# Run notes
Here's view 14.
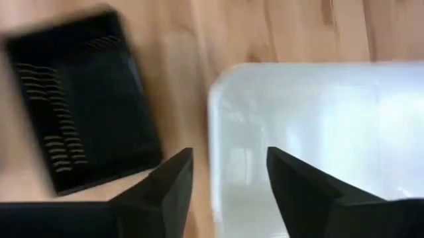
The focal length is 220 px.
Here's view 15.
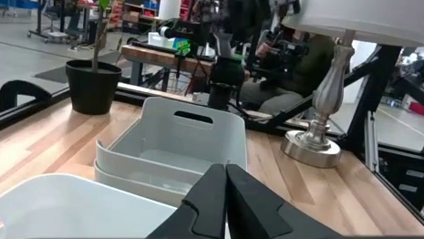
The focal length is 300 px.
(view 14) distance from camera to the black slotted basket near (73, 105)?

It's about 25.4 centimetres away.

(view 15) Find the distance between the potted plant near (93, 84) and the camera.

The potted plant near (93, 84) sits about 61.3 centimetres away.

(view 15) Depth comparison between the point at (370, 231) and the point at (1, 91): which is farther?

The point at (1, 91), it's more distant.

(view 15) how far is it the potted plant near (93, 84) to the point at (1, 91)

About 19.2 centimetres.

